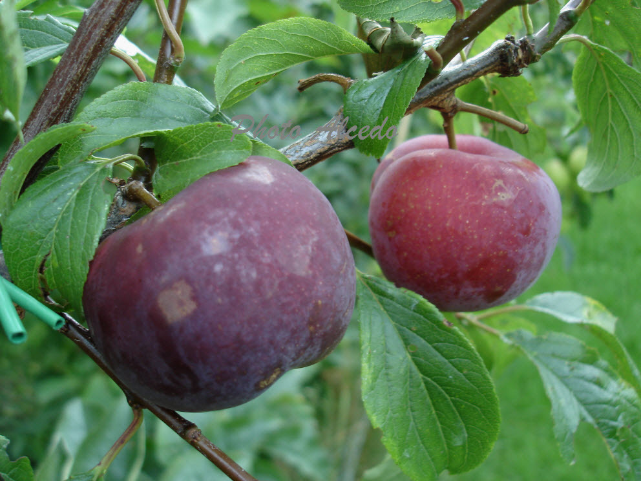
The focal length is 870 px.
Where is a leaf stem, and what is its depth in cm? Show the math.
Location: (325, 79)
Edge pixels: (298, 82), (353, 80)
Apparent size = √((353 - 298)² + (82 - 80)²) = 55 px
True size ≈ 1.3 cm
Depth = focal length × true size / apparent size = 870 × 1.3 / 55 = 20.6 cm
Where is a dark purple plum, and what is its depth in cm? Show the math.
Location: (222, 288)
Edge pixels: (104, 356), (338, 220)
Apparent size = √((338 - 104)² + (356 - 220)²) = 271 px
True size ≈ 5.1 cm
Depth = focal length × true size / apparent size = 870 × 5.1 / 271 = 16.4 cm
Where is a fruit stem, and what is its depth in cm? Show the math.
Location: (492, 116)
Edge pixels: (455, 103), (528, 129)
Apparent size = √((528 - 455)² + (129 - 103)²) = 77 px
True size ≈ 2.0 cm
Depth = focal length × true size / apparent size = 870 × 2.0 / 77 = 22.6 cm
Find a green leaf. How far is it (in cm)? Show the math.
Location: (135, 116)
Edge pixels: (60, 147), (202, 96)
Apparent size = √((202 - 60)² + (147 - 96)²) = 151 px
True size ≈ 3.0 cm
Depth = focal length × true size / apparent size = 870 × 3.0 / 151 = 17.3 cm
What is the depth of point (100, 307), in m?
0.165
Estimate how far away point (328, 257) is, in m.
0.169
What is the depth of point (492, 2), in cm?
18.6
